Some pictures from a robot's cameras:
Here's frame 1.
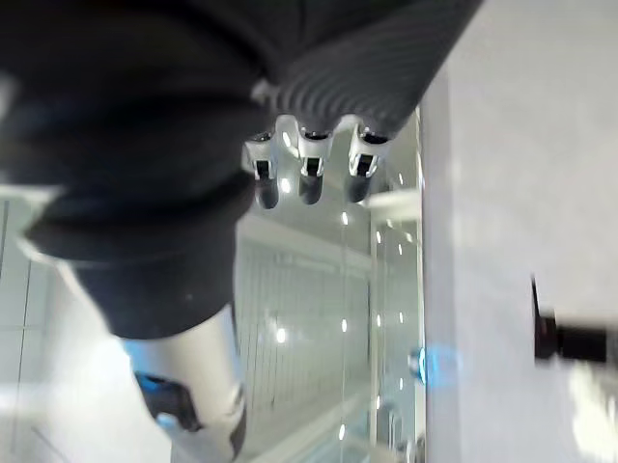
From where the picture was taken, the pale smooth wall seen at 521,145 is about 0.427 metres away.
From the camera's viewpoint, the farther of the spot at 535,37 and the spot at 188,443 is the spot at 535,37.
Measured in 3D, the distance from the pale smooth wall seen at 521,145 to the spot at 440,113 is 0.140 metres.
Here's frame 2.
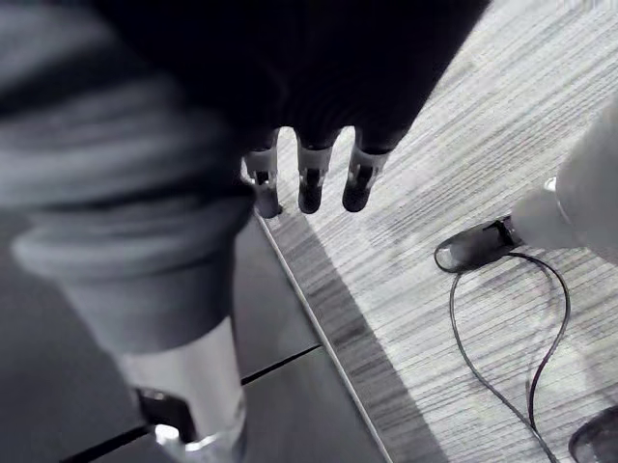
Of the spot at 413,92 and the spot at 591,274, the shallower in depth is the spot at 413,92.
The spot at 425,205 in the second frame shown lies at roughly 0.536 metres from the camera.
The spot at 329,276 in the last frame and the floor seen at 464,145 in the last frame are 0.346 metres apart.
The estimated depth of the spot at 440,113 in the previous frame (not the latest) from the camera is 0.507 metres.
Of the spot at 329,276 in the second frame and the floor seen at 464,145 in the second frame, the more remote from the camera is the spot at 329,276 in the second frame.
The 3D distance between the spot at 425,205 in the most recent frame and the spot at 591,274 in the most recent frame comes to 0.260 metres.
